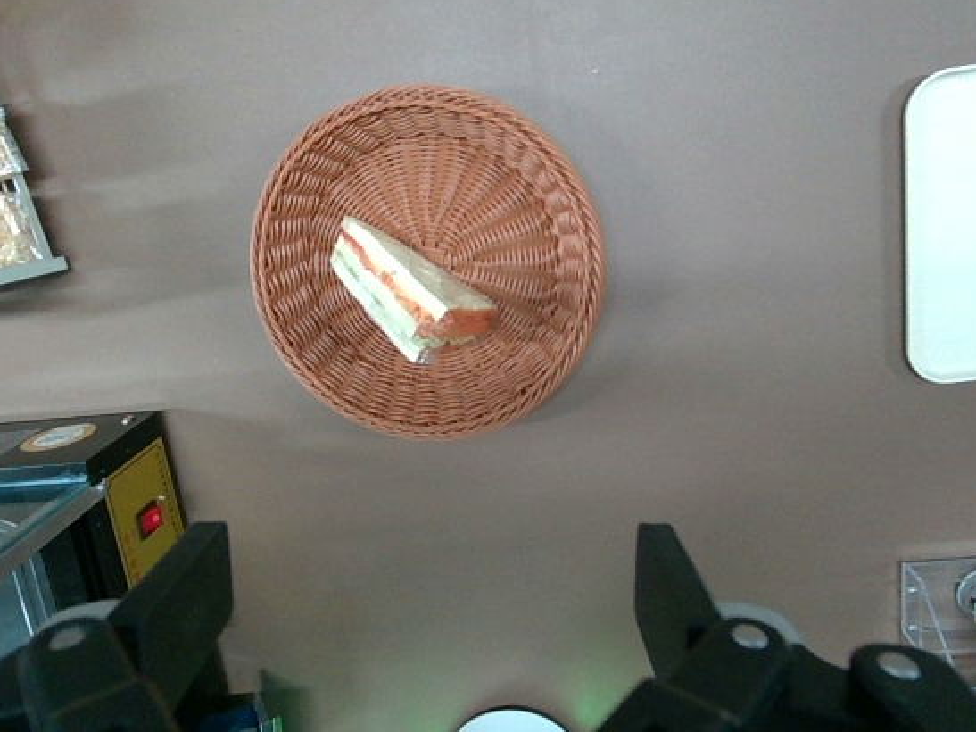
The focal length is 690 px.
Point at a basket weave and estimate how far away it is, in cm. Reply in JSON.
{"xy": [443, 168], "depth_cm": 58.7}
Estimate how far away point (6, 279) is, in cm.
57.8
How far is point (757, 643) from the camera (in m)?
0.101
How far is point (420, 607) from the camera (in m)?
0.703
